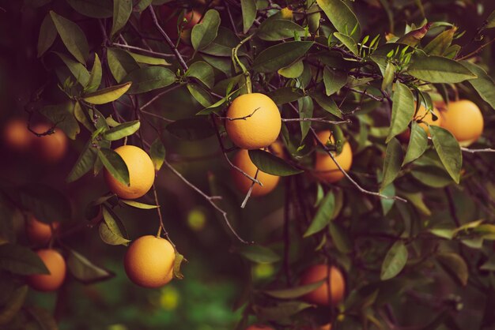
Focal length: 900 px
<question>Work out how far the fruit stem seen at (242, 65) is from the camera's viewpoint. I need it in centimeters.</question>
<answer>It's 115.1 cm away.</answer>
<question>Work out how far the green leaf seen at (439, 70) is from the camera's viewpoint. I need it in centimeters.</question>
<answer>It's 113.2 cm away.</answer>
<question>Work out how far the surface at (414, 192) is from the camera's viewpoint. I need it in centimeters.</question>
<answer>It's 150.0 cm away.</answer>
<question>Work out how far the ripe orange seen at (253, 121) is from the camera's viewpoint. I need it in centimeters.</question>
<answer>It's 113.2 cm away.</answer>
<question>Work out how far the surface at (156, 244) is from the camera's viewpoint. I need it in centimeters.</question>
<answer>It's 124.4 cm away.</answer>
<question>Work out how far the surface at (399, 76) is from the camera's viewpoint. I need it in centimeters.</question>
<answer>It's 117.4 cm away.</answer>
